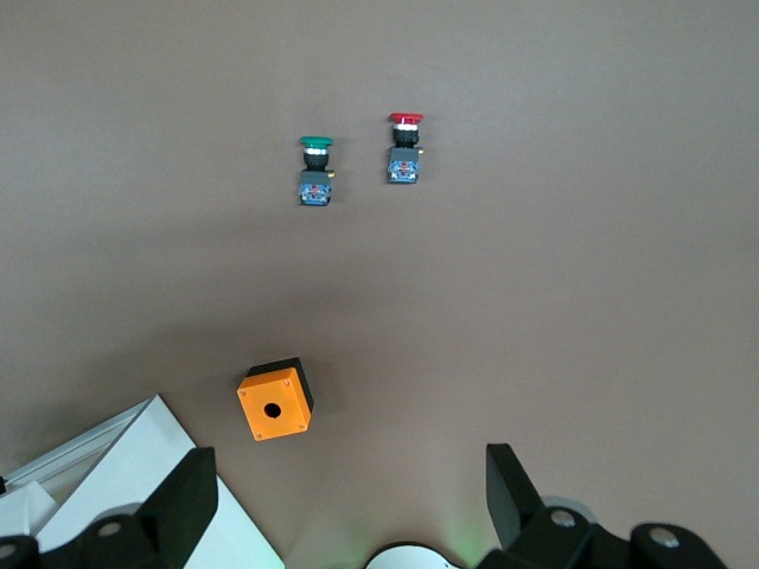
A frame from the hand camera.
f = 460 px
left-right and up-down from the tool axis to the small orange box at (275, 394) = left 120 mm; down 124 mm
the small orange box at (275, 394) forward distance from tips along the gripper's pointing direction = 404 mm
